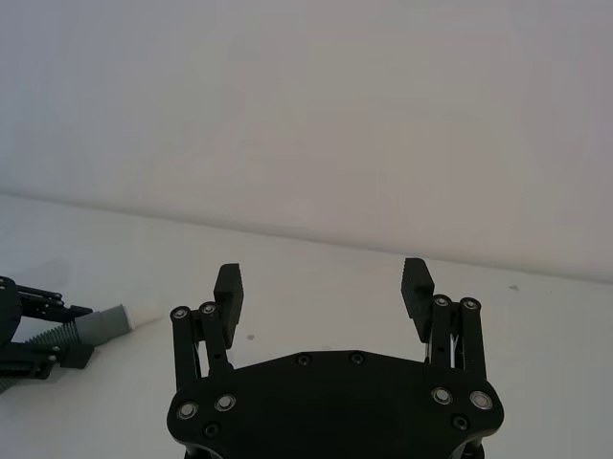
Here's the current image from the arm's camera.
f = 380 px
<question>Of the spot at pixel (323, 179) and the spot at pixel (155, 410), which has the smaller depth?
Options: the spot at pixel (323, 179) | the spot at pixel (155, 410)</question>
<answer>the spot at pixel (155, 410)</answer>
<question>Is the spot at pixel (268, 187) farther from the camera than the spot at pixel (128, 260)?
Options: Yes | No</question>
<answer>Yes</answer>
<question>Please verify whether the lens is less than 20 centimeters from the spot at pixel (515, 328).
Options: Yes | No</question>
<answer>No</answer>
